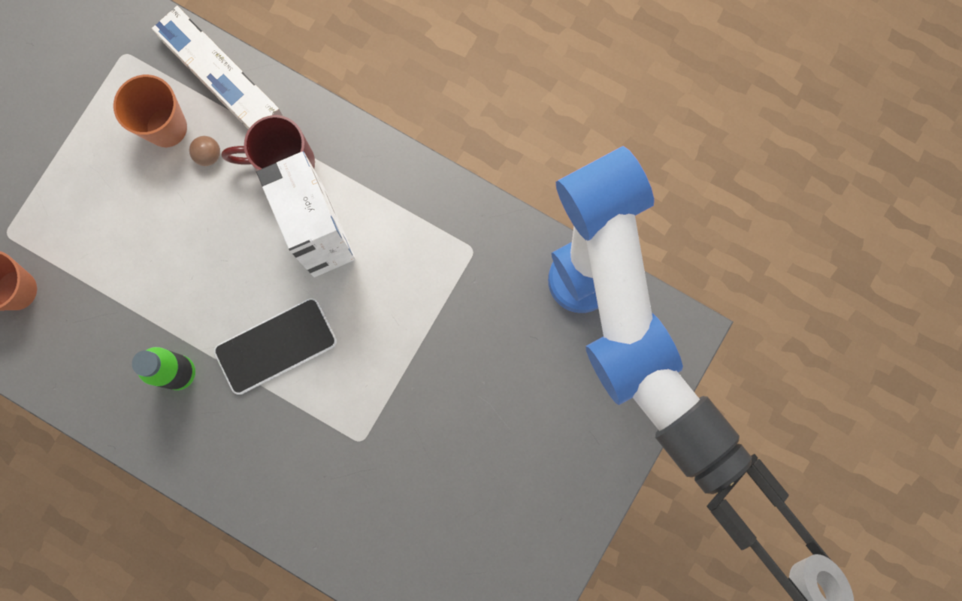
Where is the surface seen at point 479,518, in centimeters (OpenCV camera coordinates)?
(-0.2, 27.6, 131.7)

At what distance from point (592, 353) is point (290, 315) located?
1.619ft

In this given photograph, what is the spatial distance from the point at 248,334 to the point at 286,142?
0.262 meters

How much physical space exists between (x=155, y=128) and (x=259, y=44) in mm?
748

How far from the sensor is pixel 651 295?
4.460ft

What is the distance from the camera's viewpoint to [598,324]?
4.441 feet

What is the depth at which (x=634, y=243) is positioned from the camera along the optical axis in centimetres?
98.8

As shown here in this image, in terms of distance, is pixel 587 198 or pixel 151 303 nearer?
pixel 587 198

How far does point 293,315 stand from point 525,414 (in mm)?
326

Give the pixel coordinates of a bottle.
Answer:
[164, 368]

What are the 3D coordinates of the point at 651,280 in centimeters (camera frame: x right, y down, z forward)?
(22.4, -2.6, 136.2)

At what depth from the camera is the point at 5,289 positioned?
1357 mm

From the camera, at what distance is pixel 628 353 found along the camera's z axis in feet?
3.246

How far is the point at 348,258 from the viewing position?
1.344 meters

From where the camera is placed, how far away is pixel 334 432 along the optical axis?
133.3 centimetres

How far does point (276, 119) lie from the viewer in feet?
4.317

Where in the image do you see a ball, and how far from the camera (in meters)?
(204, 150), 1.348 meters

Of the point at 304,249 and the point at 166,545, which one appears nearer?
the point at 304,249
